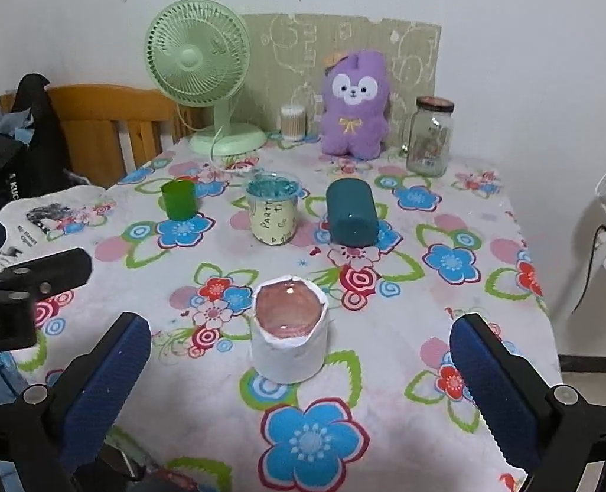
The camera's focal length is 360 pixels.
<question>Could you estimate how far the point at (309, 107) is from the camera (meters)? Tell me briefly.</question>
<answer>Maybe 0.797 meters.</answer>
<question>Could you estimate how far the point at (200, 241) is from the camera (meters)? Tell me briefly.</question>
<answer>Maybe 0.485 meters.</answer>
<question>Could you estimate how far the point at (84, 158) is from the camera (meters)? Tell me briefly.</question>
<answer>Maybe 1.042 meters.</answer>
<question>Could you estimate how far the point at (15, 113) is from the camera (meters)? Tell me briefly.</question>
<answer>Maybe 0.906 meters.</answer>
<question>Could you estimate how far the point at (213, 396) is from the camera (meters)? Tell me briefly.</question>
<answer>Maybe 0.295 meters.</answer>
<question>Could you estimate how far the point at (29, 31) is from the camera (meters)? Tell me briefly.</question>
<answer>Maybe 0.842 meters.</answer>
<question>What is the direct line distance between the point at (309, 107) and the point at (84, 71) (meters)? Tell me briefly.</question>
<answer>About 0.731 meters, straight-line.</answer>
